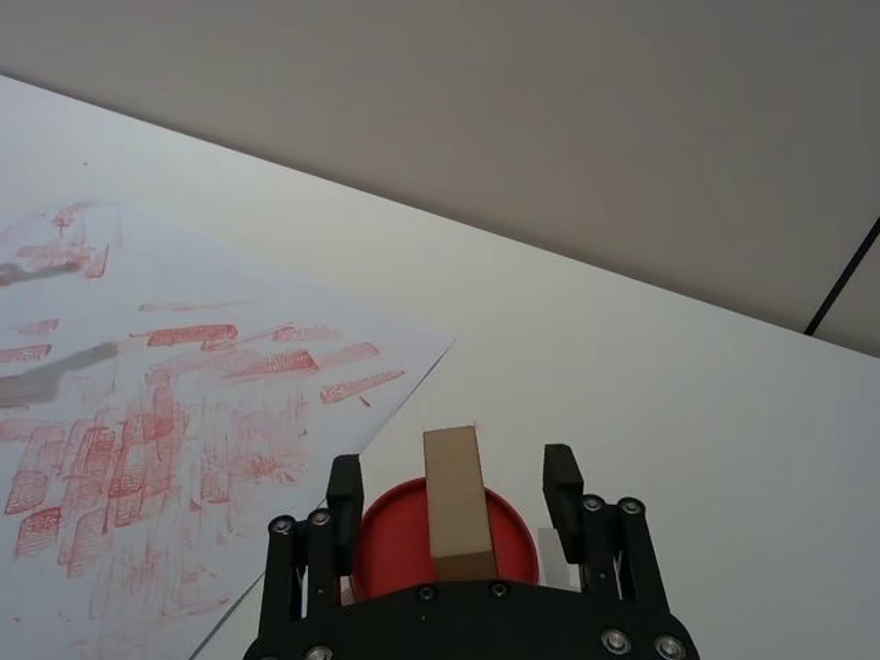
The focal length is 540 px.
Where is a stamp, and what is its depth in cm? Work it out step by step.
Location: (457, 502)
Edges: (428, 509), (485, 500)
Size in pixels = √((485 - 428)² + (509 - 500)²) = 58 px
Real size ≈ 1.5 cm
Distance from the camera = focal length · real size / size in pixels = 540 · 1.5 / 58 = 14.0 cm
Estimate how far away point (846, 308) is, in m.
0.332
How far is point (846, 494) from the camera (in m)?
0.235
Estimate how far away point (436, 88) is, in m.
0.363
